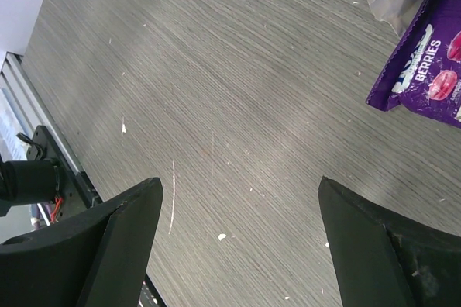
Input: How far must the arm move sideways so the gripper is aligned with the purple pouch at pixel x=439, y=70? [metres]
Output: From here, 0.114 m right.
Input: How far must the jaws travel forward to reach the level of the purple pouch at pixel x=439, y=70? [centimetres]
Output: 6.2 cm from the fingertips.
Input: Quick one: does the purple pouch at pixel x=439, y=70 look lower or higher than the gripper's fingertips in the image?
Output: In the image, the purple pouch at pixel x=439, y=70 appears higher than the gripper's fingertips.
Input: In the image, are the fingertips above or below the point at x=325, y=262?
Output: The fingertips appear above the point at x=325, y=262 in the image.
